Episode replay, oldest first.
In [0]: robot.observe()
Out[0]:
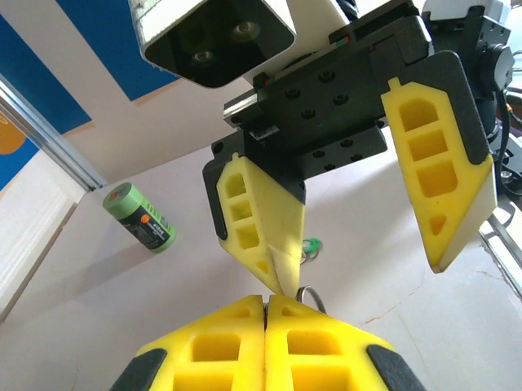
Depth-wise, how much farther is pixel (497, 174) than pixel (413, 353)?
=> 0.064 m
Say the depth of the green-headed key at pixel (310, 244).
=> 0.373 m
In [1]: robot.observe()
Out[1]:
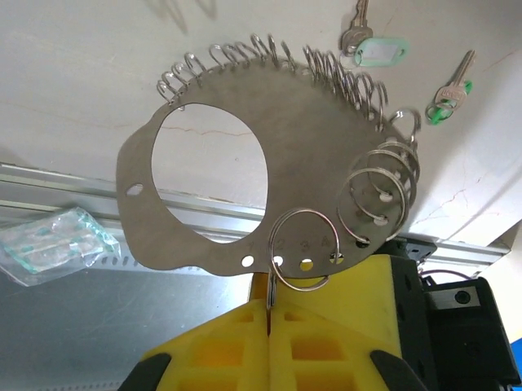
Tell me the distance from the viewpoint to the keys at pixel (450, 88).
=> 0.297 m
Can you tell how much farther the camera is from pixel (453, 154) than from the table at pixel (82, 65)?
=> 0.154 m
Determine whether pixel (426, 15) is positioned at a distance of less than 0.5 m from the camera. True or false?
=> True
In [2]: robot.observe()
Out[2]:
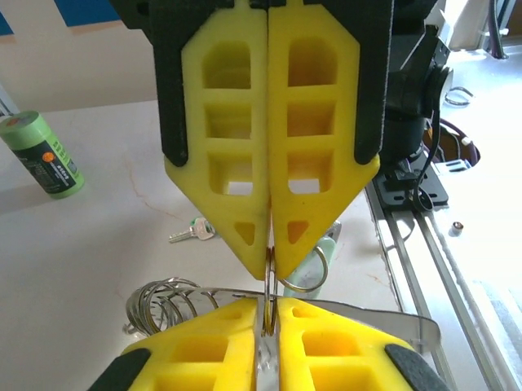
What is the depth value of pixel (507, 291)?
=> 0.267 m
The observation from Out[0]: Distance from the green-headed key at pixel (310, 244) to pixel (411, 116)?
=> 0.275 m
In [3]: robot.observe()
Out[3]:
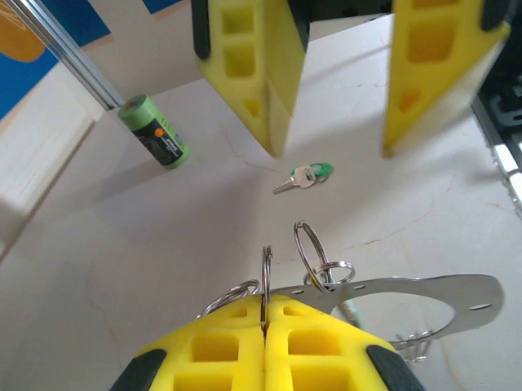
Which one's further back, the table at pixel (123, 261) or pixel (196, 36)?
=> The table at pixel (123, 261)
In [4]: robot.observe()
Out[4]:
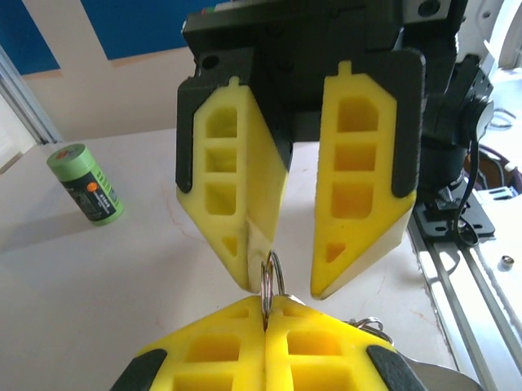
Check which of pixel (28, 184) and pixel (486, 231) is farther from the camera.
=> Pixel (28, 184)
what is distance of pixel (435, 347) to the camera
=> 0.258 m
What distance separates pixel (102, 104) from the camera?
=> 0.721 m
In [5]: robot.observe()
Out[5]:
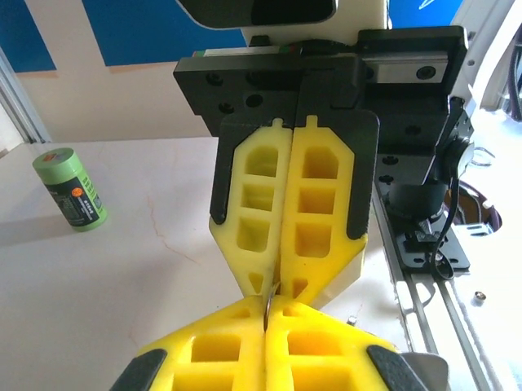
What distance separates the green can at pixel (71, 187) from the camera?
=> 0.402 m
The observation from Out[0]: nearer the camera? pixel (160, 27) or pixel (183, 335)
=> Pixel (183, 335)
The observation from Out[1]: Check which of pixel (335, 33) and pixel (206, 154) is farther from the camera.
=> Pixel (206, 154)
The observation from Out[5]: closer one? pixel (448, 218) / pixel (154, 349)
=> Pixel (154, 349)
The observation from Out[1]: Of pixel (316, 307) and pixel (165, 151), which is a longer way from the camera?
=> Pixel (165, 151)
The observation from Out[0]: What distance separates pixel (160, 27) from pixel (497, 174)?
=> 0.353 m
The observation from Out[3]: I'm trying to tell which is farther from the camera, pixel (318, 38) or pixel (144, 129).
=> Pixel (318, 38)
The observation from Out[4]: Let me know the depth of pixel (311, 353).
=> 0.074 m
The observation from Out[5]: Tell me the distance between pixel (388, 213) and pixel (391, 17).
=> 0.369 m
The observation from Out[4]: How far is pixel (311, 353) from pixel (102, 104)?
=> 0.784 m
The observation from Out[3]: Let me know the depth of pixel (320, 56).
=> 0.530 m
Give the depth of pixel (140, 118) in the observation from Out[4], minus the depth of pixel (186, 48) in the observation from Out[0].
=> 0.637 m
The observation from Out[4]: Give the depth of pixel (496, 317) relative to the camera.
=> 0.266 m
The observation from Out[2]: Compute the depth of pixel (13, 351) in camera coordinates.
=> 0.283 m
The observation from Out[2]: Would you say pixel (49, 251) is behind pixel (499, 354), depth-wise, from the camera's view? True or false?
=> True
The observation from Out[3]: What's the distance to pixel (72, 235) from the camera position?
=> 0.493 m
